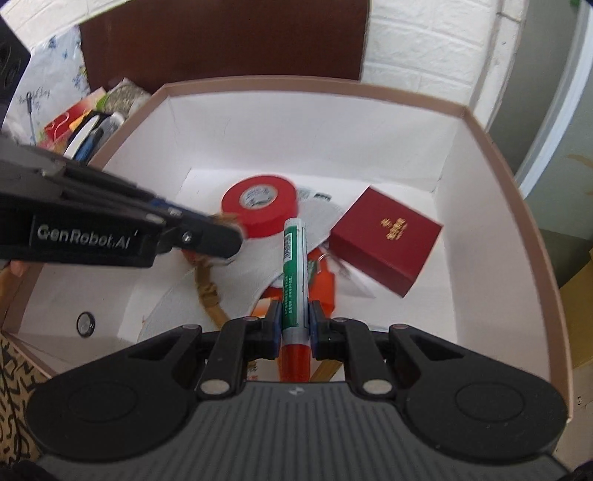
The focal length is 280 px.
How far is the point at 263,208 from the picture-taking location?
0.25 meters

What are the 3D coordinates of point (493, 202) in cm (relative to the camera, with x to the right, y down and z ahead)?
(14.3, -2.9, 16.5)

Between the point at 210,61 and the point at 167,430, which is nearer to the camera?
the point at 167,430

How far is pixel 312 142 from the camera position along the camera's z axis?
0.27 meters

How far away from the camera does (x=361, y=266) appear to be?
22.6 centimetres

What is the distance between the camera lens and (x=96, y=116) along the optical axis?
0.29 m

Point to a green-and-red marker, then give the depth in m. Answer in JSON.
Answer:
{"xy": [295, 274], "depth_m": 0.147}

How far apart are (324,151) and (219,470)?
0.28 m

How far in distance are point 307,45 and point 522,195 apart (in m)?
0.32

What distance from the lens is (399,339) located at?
3.13 inches

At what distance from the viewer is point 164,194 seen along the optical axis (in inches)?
10.63

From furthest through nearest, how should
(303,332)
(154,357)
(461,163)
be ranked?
1. (461,163)
2. (303,332)
3. (154,357)

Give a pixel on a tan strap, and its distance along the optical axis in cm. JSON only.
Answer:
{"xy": [209, 292], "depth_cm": 19.3}

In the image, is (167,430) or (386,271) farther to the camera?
(386,271)

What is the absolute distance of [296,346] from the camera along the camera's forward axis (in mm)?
121

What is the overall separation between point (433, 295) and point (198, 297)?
197 millimetres

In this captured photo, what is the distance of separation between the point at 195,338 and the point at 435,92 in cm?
48.3

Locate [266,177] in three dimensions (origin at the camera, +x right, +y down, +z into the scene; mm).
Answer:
(-33, -66, 275)

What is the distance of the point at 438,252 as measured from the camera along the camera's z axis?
0.25m
